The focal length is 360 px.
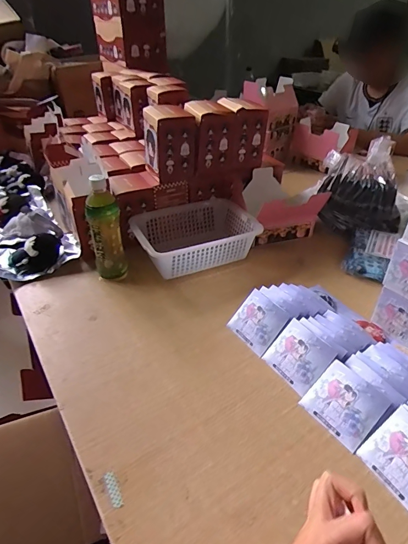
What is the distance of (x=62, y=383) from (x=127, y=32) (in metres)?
1.235

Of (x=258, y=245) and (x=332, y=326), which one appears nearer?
(x=332, y=326)

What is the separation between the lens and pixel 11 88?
56.63 inches

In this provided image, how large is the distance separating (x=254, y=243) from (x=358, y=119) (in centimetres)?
107.3

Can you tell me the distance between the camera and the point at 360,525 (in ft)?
0.886

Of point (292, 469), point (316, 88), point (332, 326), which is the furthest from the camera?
point (316, 88)

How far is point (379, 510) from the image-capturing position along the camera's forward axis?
42.2 cm

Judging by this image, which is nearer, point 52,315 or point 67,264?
point 52,315

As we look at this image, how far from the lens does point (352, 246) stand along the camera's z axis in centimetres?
81.9

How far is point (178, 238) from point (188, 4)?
996mm

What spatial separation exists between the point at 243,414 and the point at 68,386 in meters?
0.268

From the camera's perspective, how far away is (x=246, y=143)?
2.776 feet

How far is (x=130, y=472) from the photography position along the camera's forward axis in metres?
0.457

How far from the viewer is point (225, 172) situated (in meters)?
0.867

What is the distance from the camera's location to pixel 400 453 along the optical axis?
1.445 ft

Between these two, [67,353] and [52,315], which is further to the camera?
[52,315]

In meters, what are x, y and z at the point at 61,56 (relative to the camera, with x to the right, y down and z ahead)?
(-0.602, -0.914, 1.538)

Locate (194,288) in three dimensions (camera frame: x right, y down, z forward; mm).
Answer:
(-19, 35, 750)

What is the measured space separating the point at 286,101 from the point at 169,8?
1.702ft

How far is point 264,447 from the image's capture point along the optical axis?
1.580 ft

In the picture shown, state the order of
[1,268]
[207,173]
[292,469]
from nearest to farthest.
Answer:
[292,469] → [1,268] → [207,173]

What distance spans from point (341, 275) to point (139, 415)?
0.518 m

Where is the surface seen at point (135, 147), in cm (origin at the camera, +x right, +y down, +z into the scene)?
(-19.6, -35.6, 103.8)
